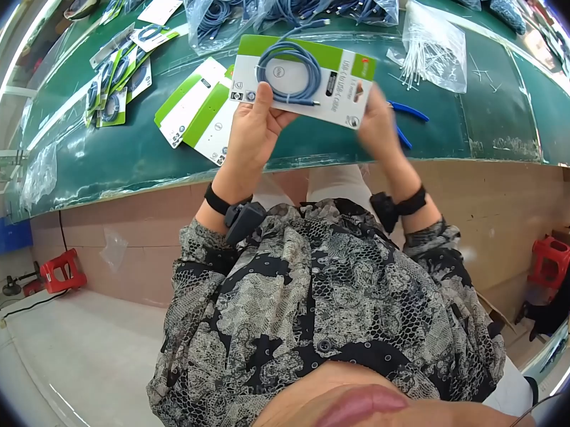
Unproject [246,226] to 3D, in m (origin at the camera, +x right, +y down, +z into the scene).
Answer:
(-0.053, 0.019, 0.302)

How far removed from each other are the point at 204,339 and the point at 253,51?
35.0cm

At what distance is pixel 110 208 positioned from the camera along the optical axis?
3.998 feet

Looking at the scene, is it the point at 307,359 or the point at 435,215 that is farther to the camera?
the point at 435,215

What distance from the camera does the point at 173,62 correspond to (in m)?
0.391

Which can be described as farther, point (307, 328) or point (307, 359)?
point (307, 328)

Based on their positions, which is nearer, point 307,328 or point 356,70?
point 307,328

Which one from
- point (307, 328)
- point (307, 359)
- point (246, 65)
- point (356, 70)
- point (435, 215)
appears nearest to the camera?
point (307, 359)

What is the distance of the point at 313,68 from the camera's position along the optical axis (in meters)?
0.218

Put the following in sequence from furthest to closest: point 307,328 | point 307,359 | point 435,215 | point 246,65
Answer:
1. point 435,215
2. point 246,65
3. point 307,328
4. point 307,359

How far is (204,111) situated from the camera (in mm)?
372

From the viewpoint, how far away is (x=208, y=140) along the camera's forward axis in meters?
0.389

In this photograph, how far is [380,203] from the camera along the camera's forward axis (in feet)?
1.137

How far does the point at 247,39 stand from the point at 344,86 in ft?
0.479

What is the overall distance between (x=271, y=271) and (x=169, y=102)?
15.95 inches

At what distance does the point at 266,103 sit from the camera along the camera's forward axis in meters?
0.251

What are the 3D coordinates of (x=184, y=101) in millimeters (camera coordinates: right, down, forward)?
(-208, -232, 377)

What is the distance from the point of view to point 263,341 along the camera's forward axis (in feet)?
0.569

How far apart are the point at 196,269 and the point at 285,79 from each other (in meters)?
0.297

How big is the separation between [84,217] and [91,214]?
12.7 centimetres

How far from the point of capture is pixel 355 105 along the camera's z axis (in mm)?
242

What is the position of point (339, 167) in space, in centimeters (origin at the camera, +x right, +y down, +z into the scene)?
(14.2, -11.9, 55.1)

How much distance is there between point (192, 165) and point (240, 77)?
23.4cm
